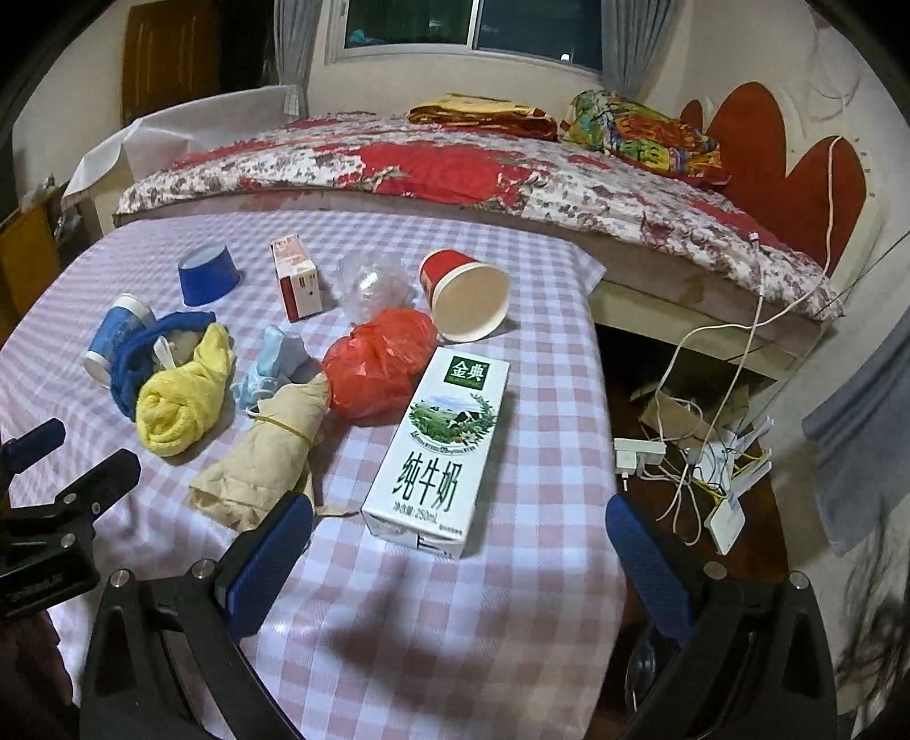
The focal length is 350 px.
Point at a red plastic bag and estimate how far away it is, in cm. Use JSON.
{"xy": [374, 366], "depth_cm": 21.4}
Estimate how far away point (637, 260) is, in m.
0.514
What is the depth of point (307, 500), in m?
0.101
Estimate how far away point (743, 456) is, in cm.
73.3
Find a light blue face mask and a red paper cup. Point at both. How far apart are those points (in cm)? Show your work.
Light blue face mask: pixel (282, 353), depth ≈ 23.3 cm
Red paper cup: pixel (466, 291), depth ≈ 27.6 cm
Difference across the image ≈ 14.5 cm
Depth difference = 27.6 − 23.3 = 4.3 cm
Distance = √(difference across the image² + depth difference²) = √(14.5² + 4.3²) = 15.1 cm
